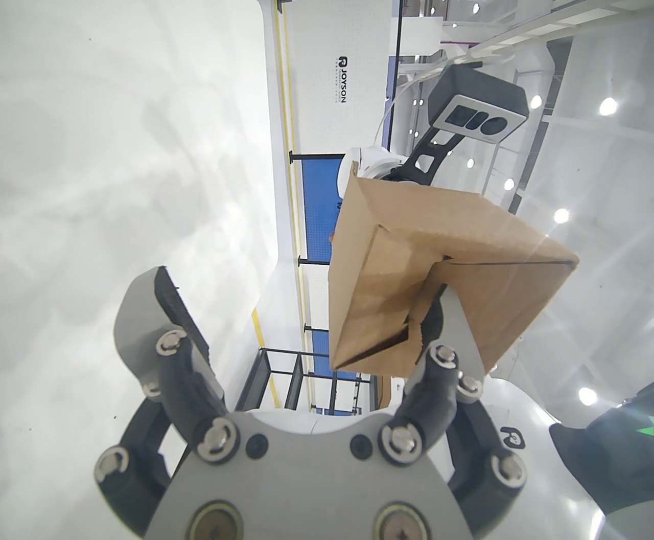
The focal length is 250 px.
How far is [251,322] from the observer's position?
6.838 ft

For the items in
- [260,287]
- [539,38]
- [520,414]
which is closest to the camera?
[520,414]

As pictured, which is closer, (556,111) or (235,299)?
(235,299)

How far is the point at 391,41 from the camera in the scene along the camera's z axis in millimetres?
2161

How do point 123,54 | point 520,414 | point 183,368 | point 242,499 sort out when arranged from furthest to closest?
point 520,414 > point 123,54 > point 183,368 > point 242,499

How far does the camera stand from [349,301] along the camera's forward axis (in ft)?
0.357

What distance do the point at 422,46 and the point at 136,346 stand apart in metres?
5.635

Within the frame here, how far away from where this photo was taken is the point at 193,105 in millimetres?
298

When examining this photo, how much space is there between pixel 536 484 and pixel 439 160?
433mm

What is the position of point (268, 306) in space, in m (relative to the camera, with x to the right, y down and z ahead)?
(-0.442, 0.319, 2.462)

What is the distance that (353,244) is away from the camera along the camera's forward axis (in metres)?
0.115

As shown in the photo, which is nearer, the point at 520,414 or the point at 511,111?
the point at 511,111

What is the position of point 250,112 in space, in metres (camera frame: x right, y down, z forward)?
(-0.121, -0.312, 0.463)

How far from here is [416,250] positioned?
0.092 metres

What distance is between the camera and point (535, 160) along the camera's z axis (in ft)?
11.781

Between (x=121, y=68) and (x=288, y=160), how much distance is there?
293.3cm

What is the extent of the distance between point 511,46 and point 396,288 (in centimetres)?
608.2

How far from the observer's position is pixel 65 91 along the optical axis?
0.153 m

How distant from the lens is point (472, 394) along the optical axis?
75 millimetres

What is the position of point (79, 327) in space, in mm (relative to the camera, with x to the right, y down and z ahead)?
(-185, 42, 184)

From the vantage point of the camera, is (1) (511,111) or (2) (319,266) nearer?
(1) (511,111)

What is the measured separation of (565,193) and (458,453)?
475.4 centimetres

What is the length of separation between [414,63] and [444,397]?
690.3 cm
